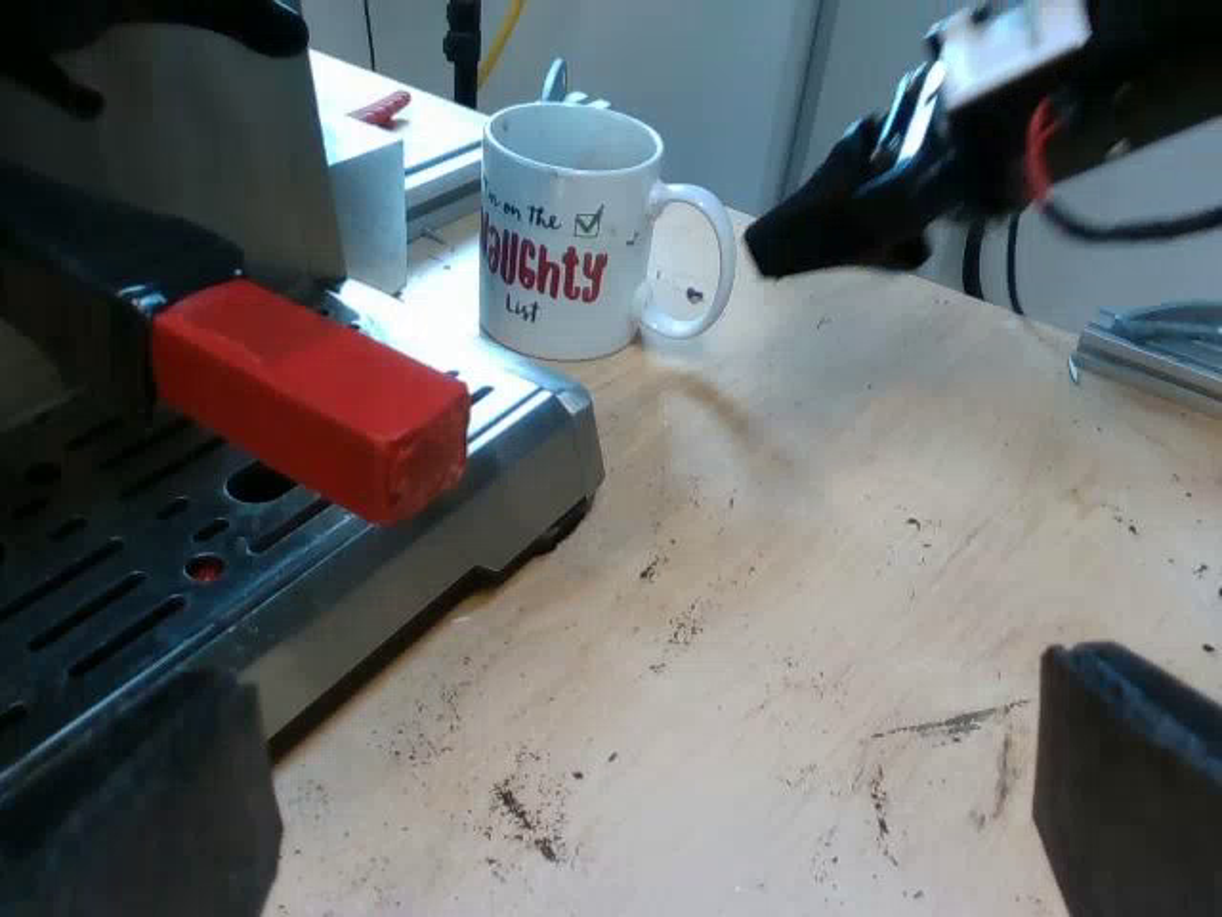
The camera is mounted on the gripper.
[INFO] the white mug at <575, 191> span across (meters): 0.114
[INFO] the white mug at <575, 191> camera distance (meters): 0.496
